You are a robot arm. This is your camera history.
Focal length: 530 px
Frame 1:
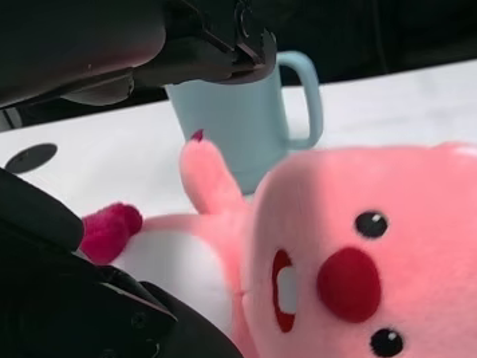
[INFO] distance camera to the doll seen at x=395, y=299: 18 centimetres
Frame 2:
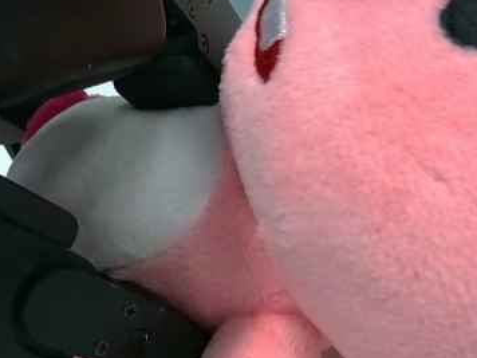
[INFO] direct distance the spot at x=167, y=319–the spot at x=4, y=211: 4 centimetres
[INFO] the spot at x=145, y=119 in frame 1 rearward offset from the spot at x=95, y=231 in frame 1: 32 centimetres
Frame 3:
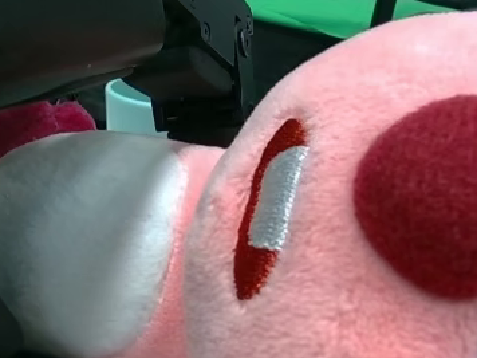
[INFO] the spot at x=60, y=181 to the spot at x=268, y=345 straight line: 5 centimetres
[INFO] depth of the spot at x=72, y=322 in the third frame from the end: 9 centimetres
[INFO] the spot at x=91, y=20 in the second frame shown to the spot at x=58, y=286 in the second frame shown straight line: 4 centimetres
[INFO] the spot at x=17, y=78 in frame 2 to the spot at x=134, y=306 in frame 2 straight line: 5 centimetres
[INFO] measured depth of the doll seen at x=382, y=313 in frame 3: 6 centimetres
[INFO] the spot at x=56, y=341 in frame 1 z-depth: 9 centimetres
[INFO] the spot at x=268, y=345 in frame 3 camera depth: 6 centimetres
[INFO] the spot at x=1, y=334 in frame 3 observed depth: 8 centimetres
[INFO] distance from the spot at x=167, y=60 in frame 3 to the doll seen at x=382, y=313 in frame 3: 8 centimetres
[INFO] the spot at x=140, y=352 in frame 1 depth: 10 centimetres
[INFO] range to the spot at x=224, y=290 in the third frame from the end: 20 centimetres
